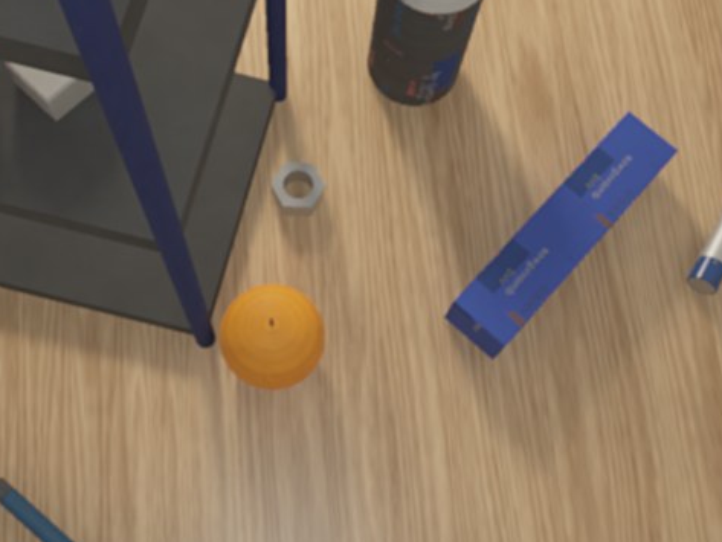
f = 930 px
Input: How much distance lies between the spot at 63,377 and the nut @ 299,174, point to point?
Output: 8.0 in
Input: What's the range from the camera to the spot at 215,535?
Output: 22.2 in
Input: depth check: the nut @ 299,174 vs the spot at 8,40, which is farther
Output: the nut @ 299,174
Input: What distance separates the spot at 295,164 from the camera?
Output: 24.7 in
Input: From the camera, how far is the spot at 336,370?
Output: 23.7 in
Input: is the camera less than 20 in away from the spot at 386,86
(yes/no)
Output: no
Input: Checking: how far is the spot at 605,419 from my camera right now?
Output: 23.8 in
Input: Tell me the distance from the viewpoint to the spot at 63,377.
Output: 23.1 in
